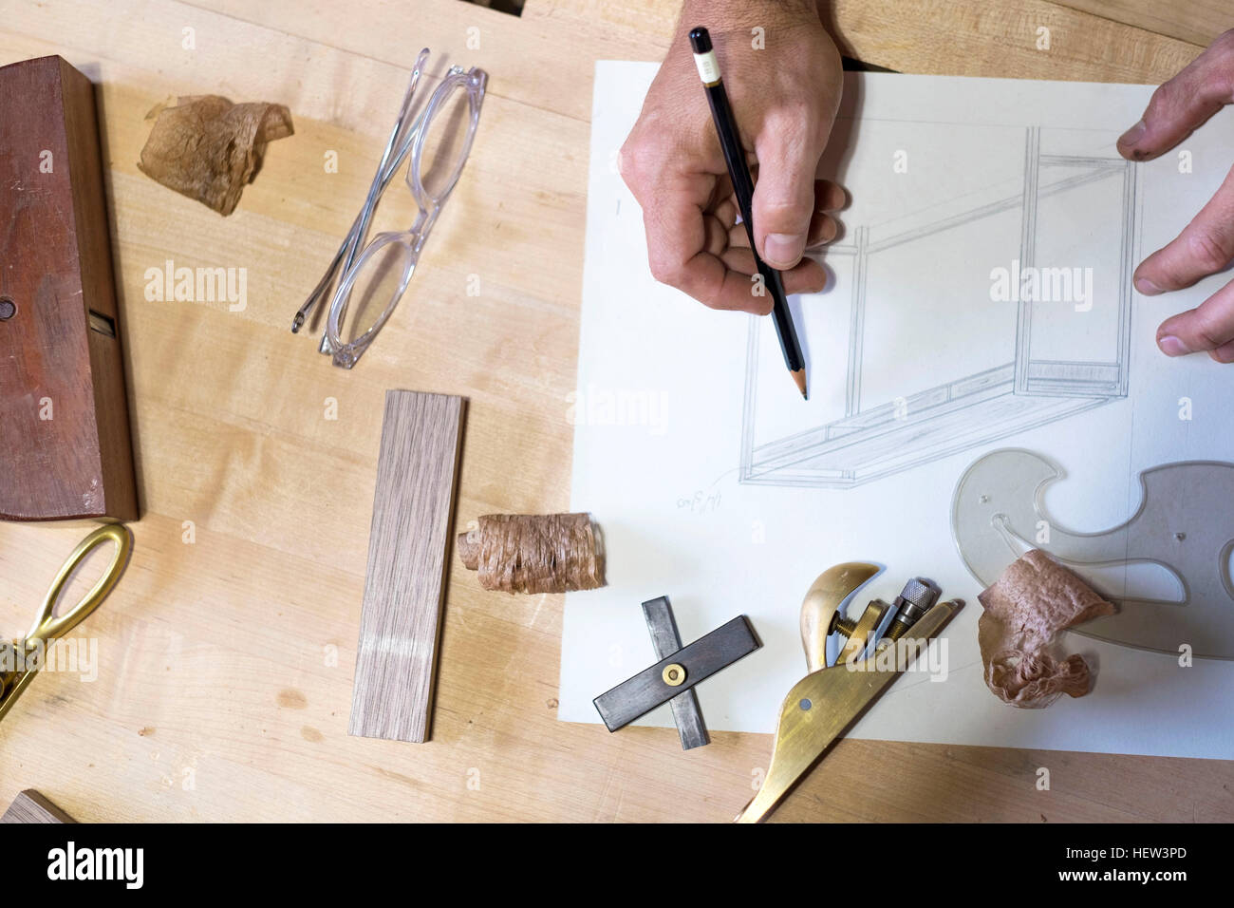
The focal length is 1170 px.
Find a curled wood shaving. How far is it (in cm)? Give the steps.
Pixel: (1035, 632)
Opposite edges: (1024, 707), (1044, 553)
Apparent size = √((1044 − 1024)² + (707 − 553)²) = 155 px
True size ≈ 6.6 cm
Depth = focal length × true size / apparent size = 1170 × 6.6 / 155 = 49.8 cm
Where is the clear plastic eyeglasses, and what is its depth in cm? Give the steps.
Pixel: (398, 247)
Opposite edges: (333, 361), (469, 69)
Apparent size = √((469 − 333)² + (361 − 69)²) = 322 px
True size ≈ 14.6 cm
Depth = focal length × true size / apparent size = 1170 × 14.6 / 322 = 53.0 cm
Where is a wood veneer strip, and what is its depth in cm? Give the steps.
Pixel: (407, 566)
Opposite edges: (387, 736), (424, 395)
Apparent size = √((424 − 387)² + (736 − 395)²) = 343 px
True size ≈ 15.2 cm
Depth = focal length × true size / apparent size = 1170 × 15.2 / 343 = 51.8 cm
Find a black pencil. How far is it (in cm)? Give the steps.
Pixel: (745, 200)
Opposite edges: (698, 29), (805, 397)
Apparent size = √((805 − 698)² + (397 − 29)²) = 383 px
True size ≈ 15.1 cm
Depth = focal length × true size / apparent size = 1170 × 15.1 / 383 = 46.1 cm
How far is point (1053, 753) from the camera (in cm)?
50.0
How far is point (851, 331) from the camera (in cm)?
51.7
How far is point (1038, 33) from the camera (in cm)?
51.8
